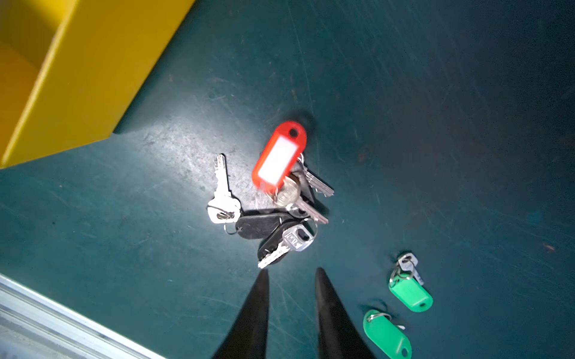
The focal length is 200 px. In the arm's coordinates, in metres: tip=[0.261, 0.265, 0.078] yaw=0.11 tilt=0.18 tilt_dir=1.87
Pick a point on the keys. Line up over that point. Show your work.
Keys: pixel (277, 199)
Where the gripper would land: (290, 215)
Error right in the picture ≈ -0.009 m
Error up in the picture ≈ 0.016 m
Picture right, in the arm's axes = (cos(yaw), sin(yaw)) = (cos(0.11), sin(0.11)) = (0.994, 0.110)
Picture up, in the arm's axes = (-sin(yaw), cos(yaw)) = (-0.110, 0.994)
Move = error right × picture right + error up × picture up = -0.009 × (0.994, 0.110) + 0.016 × (-0.110, 0.994) = (-0.011, 0.015) m
Target = tip + move = (0.261, 0.265) + (-0.011, 0.015) = (0.250, 0.280) m
Distance to move = √((-0.011)² + 0.015²) = 0.019 m
Lined up before the move (within 0.02 m)? 0.019 < 0.02, so yes
